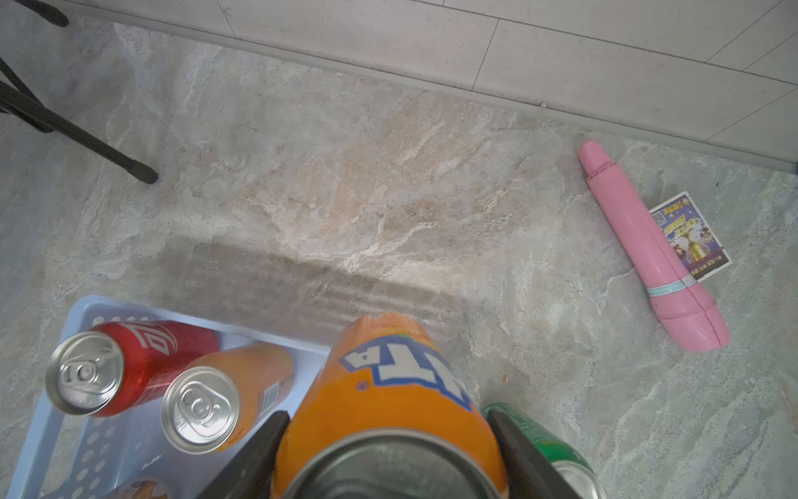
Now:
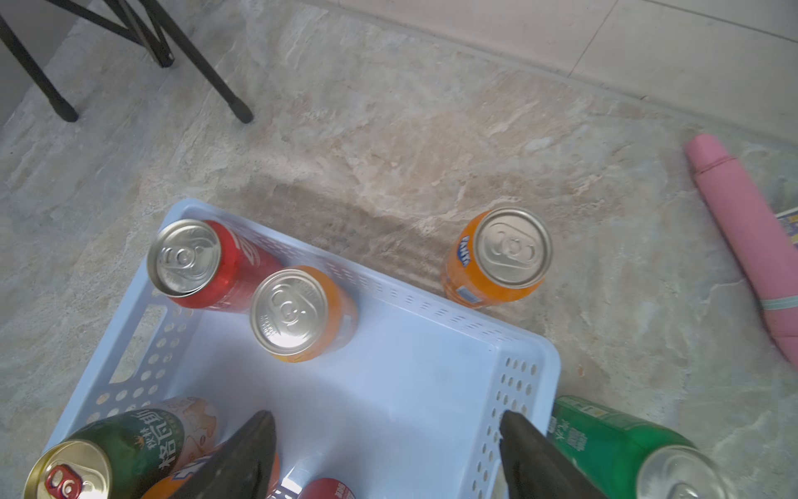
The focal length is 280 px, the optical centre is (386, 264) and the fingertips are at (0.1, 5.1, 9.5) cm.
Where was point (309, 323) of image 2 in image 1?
[223, 415]
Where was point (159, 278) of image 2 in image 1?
[63, 399]
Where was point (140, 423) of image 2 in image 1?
out of view
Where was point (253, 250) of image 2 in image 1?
[168, 337]
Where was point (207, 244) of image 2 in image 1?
[108, 353]
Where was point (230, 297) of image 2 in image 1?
[150, 392]
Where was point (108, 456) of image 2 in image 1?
out of view
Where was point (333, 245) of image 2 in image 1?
[262, 298]
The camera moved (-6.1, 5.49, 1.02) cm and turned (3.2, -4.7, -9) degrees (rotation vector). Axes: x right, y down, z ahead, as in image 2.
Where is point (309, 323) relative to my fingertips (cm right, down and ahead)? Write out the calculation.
In image 1: (223, 415)
Lens distortion: small
With the camera's turn undone = (223, 415) rotated by (-3.2, 4.7, 9) degrees = (226, 403)
Disparity in x = 226 - 309 = -83 px
Pixels from centre = 226 - 386 = -160 px
Depth = (focal length * move right - pixels from centre * move ahead) / disparity = (280 * (-6.1) - (-160) * 1.02) / (-83) = (-1708 - (-163.2)) / (-83) = -1544.8 / (-83) = 18.6 cm
Right of the camera ≈ -5.2 cm
Down from the camera ≈ 3.6 cm
From the fingertips = (right, down, depth) - fingertips = (-5.2, 3.6, 18.6) - (0.1, 5.1, 9.5) = (-5.3, -1.5, 9.1) cm
Between the fingers? no
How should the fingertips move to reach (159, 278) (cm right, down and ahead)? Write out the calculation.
In image 1: (63, 399)
Lens distortion: small, but non-square pixels can throw off triangulation
Depth ≈ 20.6 cm
Right of the camera = (x - centre x) * depth / focal length = (159 - 386) * 20.6 / 280 = -16.7 cm
Down from the camera = (y - centre y) * depth / focal length = (278 - 264) * 20.6 / 280 = 1.0 cm
From the fingertips = (right, down, depth) - fingertips = (-16.7, 1.0, 20.6) - (0.1, 5.1, 9.5) = (-16.8, -4.1, 11.1) cm
Between the fingers? no
